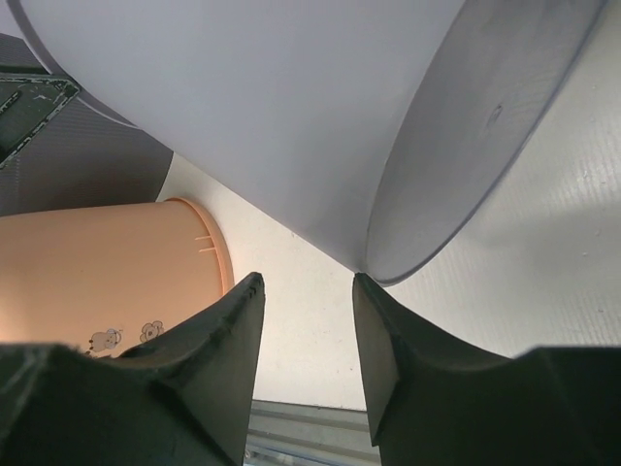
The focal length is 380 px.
forward distance from fingertips along the approach axis to the container at (292,108) (centimeters): 2
